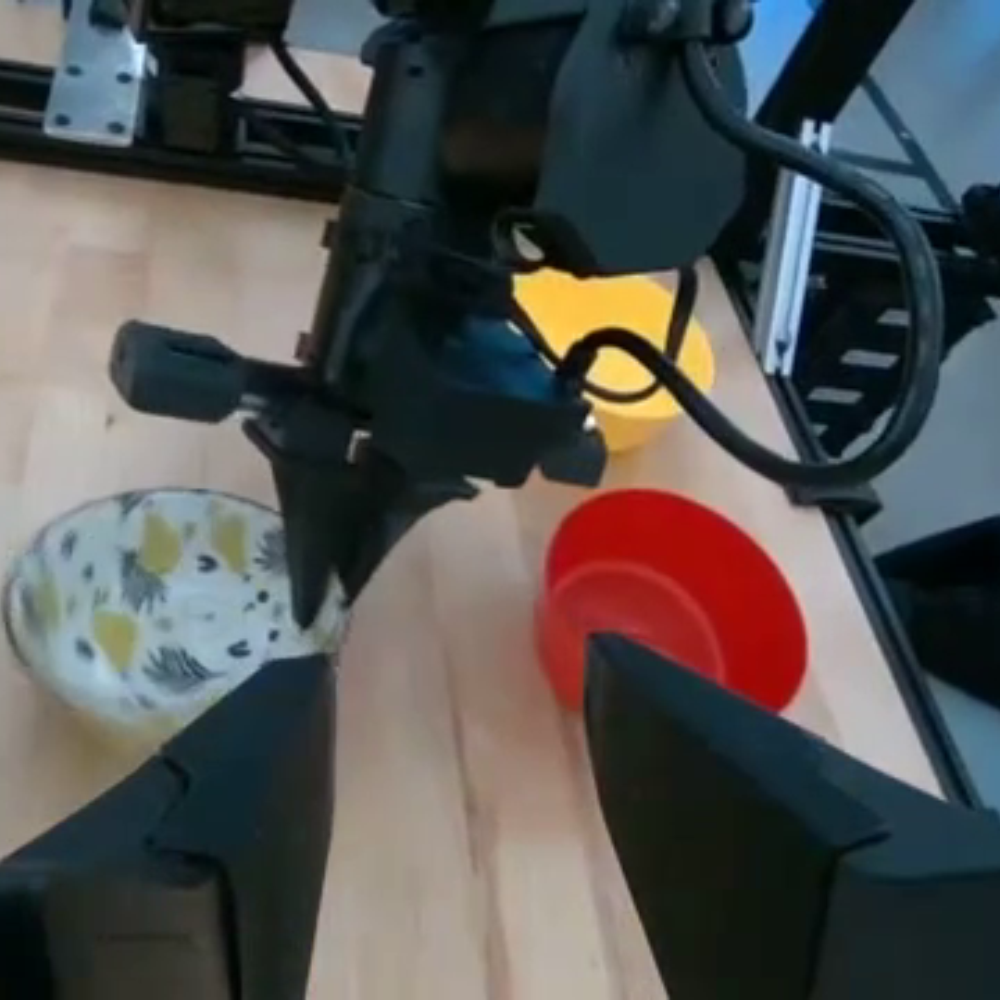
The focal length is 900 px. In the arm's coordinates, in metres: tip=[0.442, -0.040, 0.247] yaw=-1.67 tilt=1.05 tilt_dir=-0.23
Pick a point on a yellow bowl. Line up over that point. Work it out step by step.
Yellow bowl: pixel (573, 306)
Going straight down, the gripper lands: below the image
Offset right in the image ≈ 0.152 m
Offset up in the image ≈ 0.361 m
Image right, in the arm's axes = (cos(yaw), sin(yaw)) = (cos(-1.67), sin(-1.67)) = (-0.099, -0.995)
Image up, in the arm's axes = (-sin(yaw), cos(yaw)) = (0.995, -0.099)
Move = offset right × image right + offset up × image up = 0.152 × (-0.099, -0.995) + 0.361 × (0.995, -0.099) = (0.344, -0.187) m
New position = tip + move = (0.442, -0.040) + (0.344, -0.187) = (0.786, -0.227) m
Distance to move = √(0.344² + (-0.187)²) = 0.392 m
Lined up before the move (within 0.02 m)? 0.392 ≥ 0.02, so no
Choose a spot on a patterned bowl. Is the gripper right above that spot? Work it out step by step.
Patterned bowl: pixel (148, 601)
Going straight down, the gripper lands: below the image
Offset right in the image ≈ -0.050 m
Offset up in the image ≈ 0.130 m
Image right, in the arm's axes = (cos(yaw), sin(yaw)) = (cos(-1.67), sin(-1.67)) = (-0.099, -0.995)
Image up, in the arm's axes = (-sin(yaw), cos(yaw)) = (0.995, -0.099)
Move = offset right × image right + offset up × image up = -0.050 × (-0.099, -0.995) + 0.130 × (0.995, -0.099) = (0.134, 0.037) m
New position = tip + move = (0.442, -0.040) + (0.134, 0.037) = (0.576, -0.003) m
Distance to move = √(0.134² + 0.037²) = 0.139 m
Lined up (within 0.02 m)? 0.139 ≥ 0.02, so no
